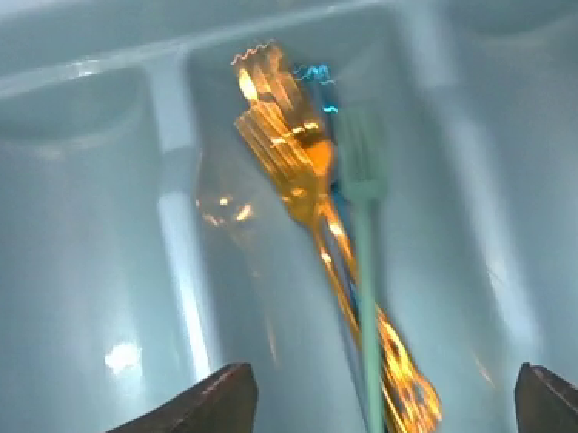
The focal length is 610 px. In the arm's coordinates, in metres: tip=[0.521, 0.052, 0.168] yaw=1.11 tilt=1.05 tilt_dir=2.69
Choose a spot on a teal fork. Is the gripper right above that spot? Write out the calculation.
Teal fork: pixel (366, 234)
Going straight down, the gripper lands at: (388, 395)
Error right in the image ≈ -0.012 m
Error up in the image ≈ 0.080 m
Image right, in the arm's axes = (cos(yaw), sin(yaw)) = (cos(1.11), sin(1.11)) = (0.445, 0.896)
Image up, in the arm's axes = (-sin(yaw), cos(yaw)) = (-0.896, 0.445)
Move = error right · image right + error up · image up = -0.012 · (0.445, 0.896) + 0.080 · (-0.896, 0.445) = (-0.077, 0.025) m
Target = tip + move = (0.521, 0.052) + (-0.077, 0.025) = (0.444, 0.077) m
Length of the move = √((-0.077)² + 0.025²) = 0.081 m
Lined up (within 0.02 m)? 0.081 ≥ 0.02, so no
